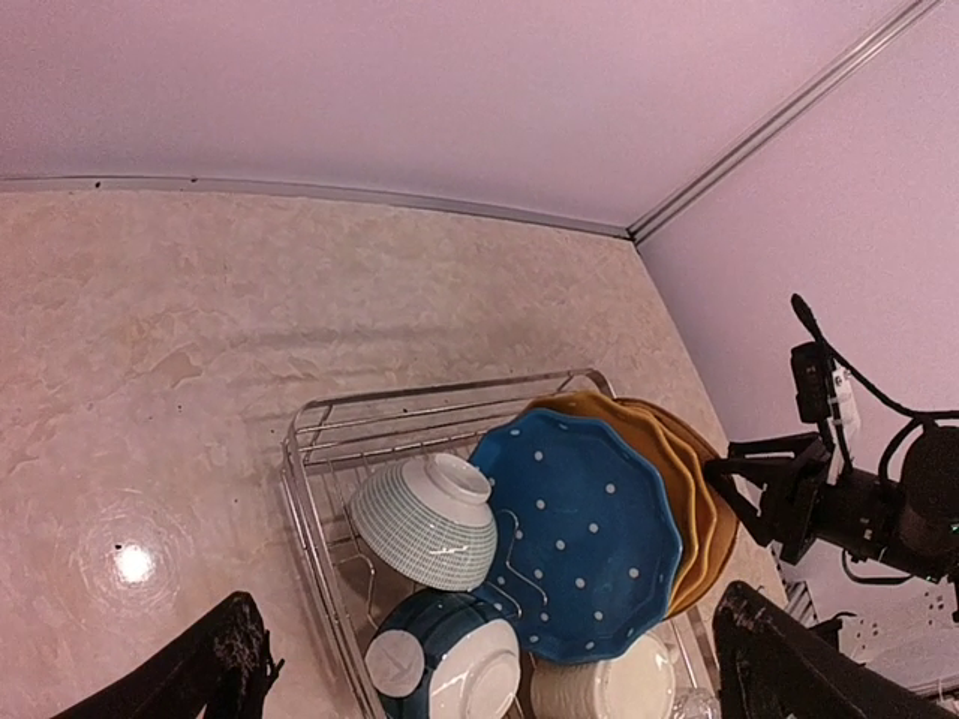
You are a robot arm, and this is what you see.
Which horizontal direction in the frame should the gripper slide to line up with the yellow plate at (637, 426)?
right
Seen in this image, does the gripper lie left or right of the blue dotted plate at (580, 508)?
left
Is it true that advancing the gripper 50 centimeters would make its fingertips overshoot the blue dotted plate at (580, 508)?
Yes
